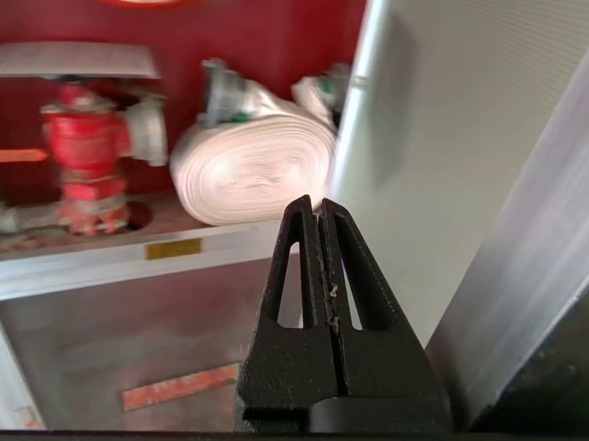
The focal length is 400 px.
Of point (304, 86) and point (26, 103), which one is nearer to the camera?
point (26, 103)

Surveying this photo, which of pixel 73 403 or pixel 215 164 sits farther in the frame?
pixel 73 403

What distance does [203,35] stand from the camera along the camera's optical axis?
2.106 feet

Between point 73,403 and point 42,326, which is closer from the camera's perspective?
point 42,326

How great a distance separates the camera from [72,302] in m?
0.66

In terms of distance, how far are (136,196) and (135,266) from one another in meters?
0.16

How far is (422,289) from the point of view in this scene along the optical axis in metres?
0.49

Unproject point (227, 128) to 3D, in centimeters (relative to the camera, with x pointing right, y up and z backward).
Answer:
(-10.7, 14.8, -63.9)

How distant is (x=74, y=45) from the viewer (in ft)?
1.85

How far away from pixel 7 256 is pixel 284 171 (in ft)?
1.48

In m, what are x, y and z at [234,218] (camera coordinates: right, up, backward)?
(-0.106, 0.005, -0.715)

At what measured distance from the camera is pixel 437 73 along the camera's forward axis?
44.9cm

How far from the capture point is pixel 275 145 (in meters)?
0.68

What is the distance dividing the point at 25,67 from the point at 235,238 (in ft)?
1.28

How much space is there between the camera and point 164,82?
66.0cm

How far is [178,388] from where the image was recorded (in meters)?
0.91

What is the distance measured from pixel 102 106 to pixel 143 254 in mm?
237

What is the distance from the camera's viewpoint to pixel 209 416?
104.2 cm

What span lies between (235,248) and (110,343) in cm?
30.6

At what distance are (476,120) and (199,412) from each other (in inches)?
37.40

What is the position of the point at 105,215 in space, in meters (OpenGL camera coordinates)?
(-0.304, 0.009, -0.636)
